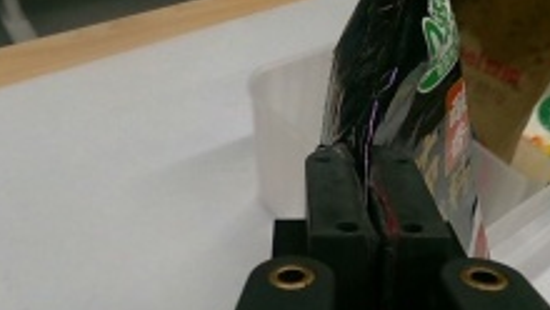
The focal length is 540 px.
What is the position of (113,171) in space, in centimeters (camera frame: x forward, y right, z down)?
(37.4, -10.9, 1.1)

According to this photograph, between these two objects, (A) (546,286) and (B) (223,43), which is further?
(B) (223,43)

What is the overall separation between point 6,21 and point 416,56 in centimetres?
176.7

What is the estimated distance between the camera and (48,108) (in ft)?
1.362

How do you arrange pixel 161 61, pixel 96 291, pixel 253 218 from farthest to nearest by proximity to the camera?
pixel 161 61 > pixel 253 218 > pixel 96 291

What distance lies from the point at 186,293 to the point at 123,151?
126 mm

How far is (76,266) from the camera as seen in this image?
318 millimetres

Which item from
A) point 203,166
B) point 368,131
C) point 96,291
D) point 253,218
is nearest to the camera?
point 368,131

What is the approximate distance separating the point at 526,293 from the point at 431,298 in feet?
0.044

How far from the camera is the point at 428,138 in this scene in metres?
0.134

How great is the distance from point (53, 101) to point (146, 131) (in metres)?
0.079

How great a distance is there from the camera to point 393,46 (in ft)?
0.418

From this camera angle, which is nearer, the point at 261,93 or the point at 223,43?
the point at 261,93

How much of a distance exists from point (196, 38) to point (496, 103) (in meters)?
0.287

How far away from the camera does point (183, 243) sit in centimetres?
33.5

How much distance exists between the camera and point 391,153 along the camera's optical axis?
11.0cm

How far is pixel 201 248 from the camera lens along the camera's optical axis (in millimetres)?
332

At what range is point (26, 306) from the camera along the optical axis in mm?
298

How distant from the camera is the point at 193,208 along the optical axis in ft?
1.163

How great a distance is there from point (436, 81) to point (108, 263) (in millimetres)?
246

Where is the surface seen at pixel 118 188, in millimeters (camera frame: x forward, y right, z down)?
(363, -102, 22)

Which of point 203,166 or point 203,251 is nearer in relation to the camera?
point 203,251

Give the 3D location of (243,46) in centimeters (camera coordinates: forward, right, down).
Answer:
(49.8, -2.8, -9.9)
